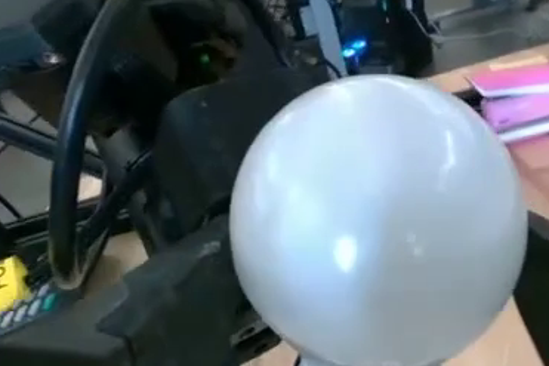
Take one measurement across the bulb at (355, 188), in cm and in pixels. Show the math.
Actual size ≈ 5.1 cm
Opposite edges: (300, 98), (456, 353)
Apparent size = √((456 − 300)² + (353 − 98)²) = 299 px
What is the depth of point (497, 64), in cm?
67.3
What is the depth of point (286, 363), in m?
0.333
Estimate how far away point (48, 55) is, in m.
0.148
